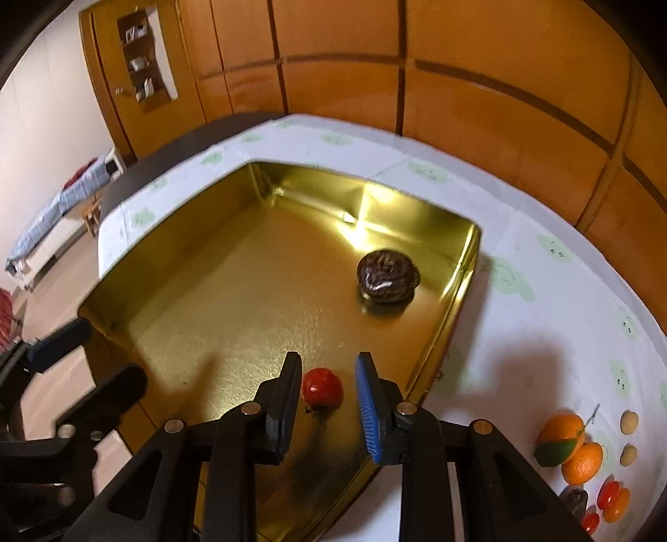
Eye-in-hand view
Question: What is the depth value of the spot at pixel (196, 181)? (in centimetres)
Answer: Relative to the camera, the spot at pixel (196, 181) sits at a depth of 37.2 centimetres.

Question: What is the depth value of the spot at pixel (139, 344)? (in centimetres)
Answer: Relative to the camera, the spot at pixel (139, 344) sits at a depth of 19.4 centimetres.

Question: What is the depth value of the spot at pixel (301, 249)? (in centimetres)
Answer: Relative to the camera, the spot at pixel (301, 249) sits at a depth of 24.4 centimetres.

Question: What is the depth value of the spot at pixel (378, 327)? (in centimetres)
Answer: Relative to the camera, the spot at pixel (378, 327) sits at a depth of 19.1 centimetres.

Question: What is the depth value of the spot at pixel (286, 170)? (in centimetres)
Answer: Relative to the camera, the spot at pixel (286, 170) sits at a depth of 27.1 centimetres.

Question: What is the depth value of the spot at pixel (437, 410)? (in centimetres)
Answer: Relative to the camera, the spot at pixel (437, 410) sits at a depth of 15.0 centimetres.

